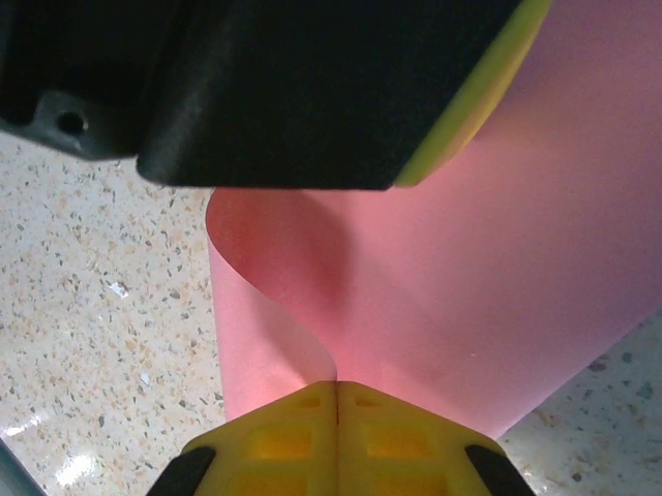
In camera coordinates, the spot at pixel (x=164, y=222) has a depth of 137 mm.
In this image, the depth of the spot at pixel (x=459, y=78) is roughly 56 mm.
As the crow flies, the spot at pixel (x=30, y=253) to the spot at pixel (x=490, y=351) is 186 mm.
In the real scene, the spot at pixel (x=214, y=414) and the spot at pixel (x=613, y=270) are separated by 124 mm, point to point.
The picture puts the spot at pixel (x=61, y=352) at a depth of 171 mm.
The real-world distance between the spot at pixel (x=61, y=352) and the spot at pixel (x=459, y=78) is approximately 189 mm.
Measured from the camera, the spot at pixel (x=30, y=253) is 172 mm away.
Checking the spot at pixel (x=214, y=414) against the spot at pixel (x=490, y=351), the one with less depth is the spot at pixel (x=490, y=351).
